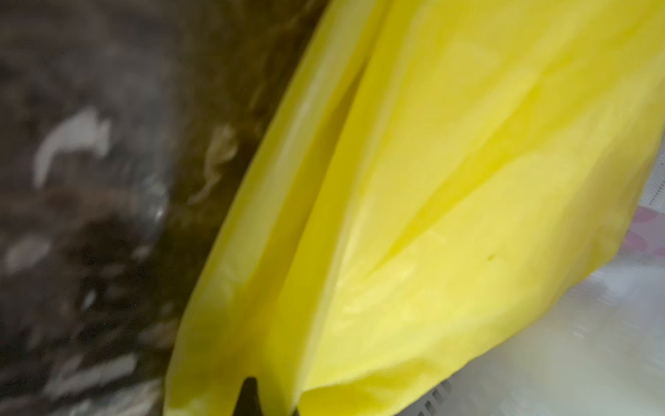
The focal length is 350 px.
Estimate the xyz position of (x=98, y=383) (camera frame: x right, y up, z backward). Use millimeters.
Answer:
(-51, -36, -69)

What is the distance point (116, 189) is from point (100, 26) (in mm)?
23

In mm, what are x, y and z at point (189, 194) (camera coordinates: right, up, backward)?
(-27, 2, -63)

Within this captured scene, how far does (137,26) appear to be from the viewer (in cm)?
4.4

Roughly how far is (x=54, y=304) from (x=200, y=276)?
28mm

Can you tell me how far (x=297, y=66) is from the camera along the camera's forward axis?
0.066m

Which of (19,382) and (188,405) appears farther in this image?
(188,405)

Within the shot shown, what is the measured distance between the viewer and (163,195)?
0.192 ft

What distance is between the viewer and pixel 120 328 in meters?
0.066

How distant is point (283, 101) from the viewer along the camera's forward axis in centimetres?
6.7

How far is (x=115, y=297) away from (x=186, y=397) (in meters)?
0.036

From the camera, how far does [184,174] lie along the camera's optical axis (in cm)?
6.0

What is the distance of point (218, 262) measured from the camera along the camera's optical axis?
0.073 m

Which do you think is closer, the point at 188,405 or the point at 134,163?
the point at 134,163

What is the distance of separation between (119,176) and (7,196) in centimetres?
1.5

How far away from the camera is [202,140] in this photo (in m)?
0.059

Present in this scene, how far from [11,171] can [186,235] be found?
0.031 meters

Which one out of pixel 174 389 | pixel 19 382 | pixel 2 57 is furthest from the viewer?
pixel 174 389

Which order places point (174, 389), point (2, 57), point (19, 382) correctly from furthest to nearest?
point (174, 389) > point (19, 382) > point (2, 57)

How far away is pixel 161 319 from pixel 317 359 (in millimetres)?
54

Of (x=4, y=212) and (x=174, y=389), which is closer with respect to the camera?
(x=4, y=212)

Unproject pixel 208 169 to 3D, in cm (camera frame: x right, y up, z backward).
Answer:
(-2.4, 0.7, -6.3)

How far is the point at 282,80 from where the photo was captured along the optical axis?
0.065 metres
